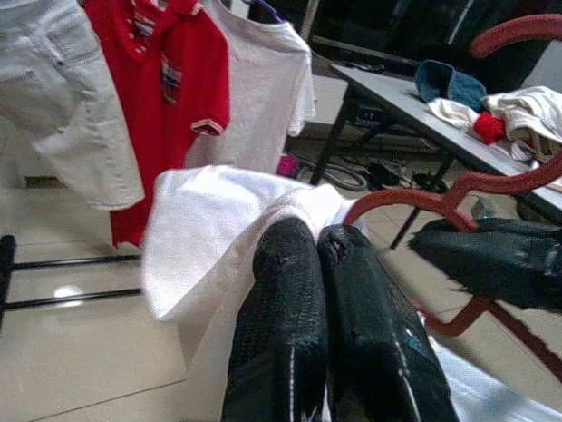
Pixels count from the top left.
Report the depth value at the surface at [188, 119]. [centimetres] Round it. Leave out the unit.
75
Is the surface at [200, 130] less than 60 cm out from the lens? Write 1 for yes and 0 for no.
0
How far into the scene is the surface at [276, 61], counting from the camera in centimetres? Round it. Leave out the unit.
79
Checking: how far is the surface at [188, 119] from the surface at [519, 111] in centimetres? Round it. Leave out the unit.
67
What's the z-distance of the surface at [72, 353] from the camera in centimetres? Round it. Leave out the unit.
86
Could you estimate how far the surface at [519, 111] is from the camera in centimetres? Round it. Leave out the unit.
74
